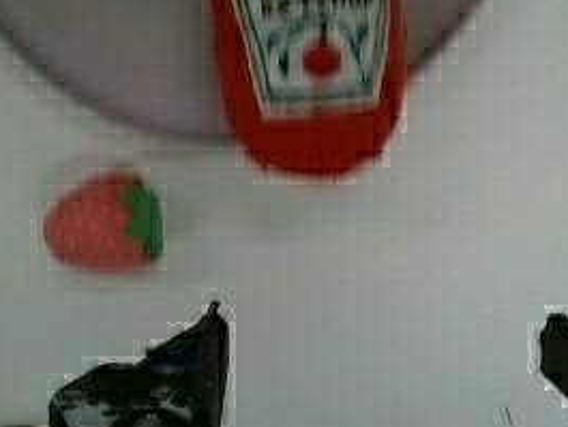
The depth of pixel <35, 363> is 28.5 centimetres.
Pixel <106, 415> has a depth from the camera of 10.2 centimetres.
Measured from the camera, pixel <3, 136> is 30.3 centimetres away.
